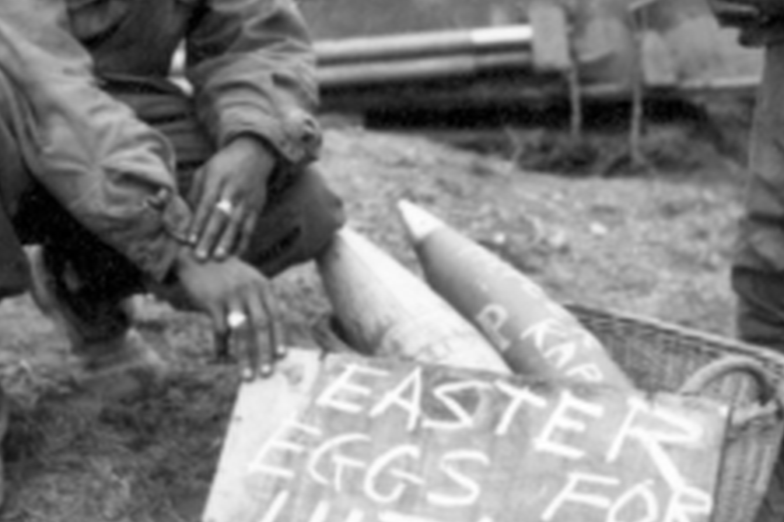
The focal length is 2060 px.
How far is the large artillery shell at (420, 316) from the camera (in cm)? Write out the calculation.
Edge pixels: (333, 241), (511, 376)
Actual size: about 39.7 cm
Apparent size = sqrt((511 - 333)^2 + (376 - 241)^2) = 223 px
Depth = focal length * actual size / apparent size = 2060 * 39.7 / 223 = 366.7 cm
